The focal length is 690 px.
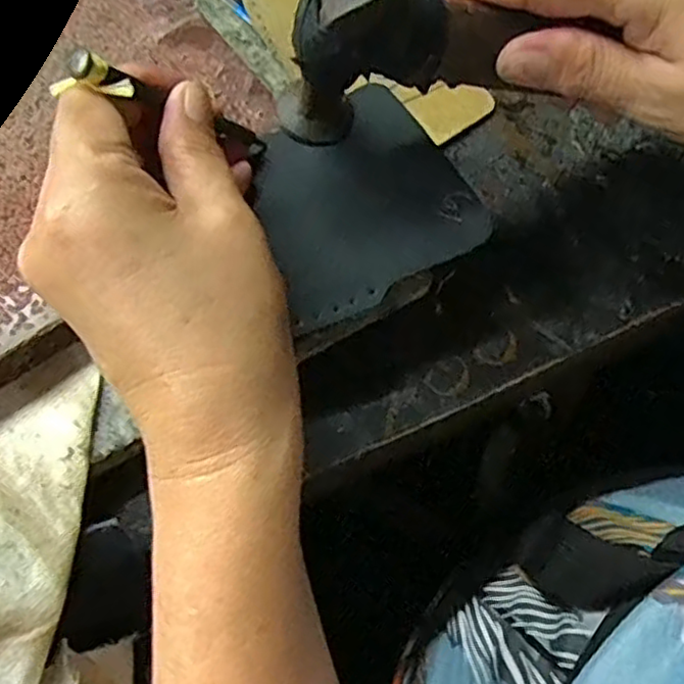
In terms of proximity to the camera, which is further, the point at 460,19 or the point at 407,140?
the point at 407,140

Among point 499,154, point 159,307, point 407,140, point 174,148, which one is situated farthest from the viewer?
point 499,154

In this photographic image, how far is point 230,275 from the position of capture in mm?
191

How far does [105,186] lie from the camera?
0.599 feet

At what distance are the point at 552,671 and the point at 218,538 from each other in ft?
0.61

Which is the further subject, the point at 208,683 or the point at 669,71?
the point at 669,71

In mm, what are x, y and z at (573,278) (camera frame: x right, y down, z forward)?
(102, -28, 306)

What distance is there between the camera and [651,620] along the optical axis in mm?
247

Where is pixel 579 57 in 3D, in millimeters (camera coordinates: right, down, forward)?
(78, -94, 228)

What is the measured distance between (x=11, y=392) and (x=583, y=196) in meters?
0.26

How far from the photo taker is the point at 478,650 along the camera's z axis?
330mm

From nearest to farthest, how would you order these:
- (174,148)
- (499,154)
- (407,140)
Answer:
(174,148) → (407,140) → (499,154)

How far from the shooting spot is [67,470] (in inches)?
9.50

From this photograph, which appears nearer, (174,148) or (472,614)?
(174,148)

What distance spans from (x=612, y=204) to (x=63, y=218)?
0.24 m

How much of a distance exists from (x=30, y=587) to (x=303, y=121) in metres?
0.20

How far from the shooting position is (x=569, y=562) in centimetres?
30.3

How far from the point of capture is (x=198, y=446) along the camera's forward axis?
0.19 m

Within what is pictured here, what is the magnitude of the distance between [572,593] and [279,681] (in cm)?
16.4

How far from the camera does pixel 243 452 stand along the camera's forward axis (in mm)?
191

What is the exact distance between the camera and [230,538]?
0.19m

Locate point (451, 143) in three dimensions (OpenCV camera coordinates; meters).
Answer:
(0.052, -0.094, 0.325)

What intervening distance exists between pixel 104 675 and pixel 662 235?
307 mm
